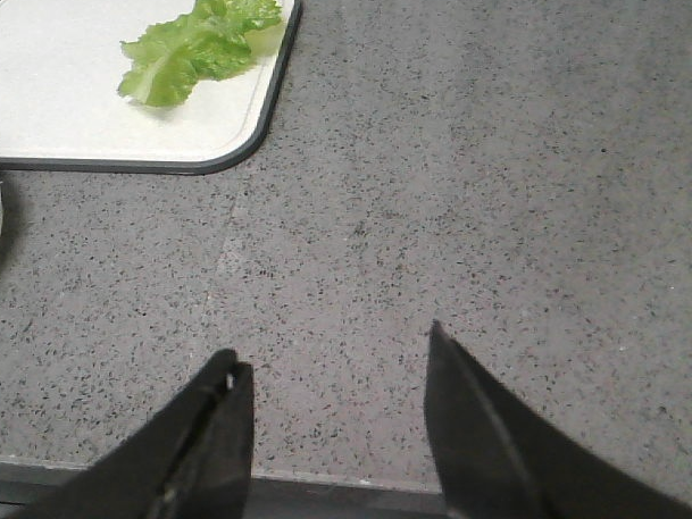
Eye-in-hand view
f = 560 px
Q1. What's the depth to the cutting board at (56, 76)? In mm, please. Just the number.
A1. 466

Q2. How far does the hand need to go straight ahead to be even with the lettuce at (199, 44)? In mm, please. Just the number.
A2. 370

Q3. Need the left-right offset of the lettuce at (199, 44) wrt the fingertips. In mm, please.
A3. 105 to the left

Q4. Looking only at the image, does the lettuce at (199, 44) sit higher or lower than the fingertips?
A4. higher

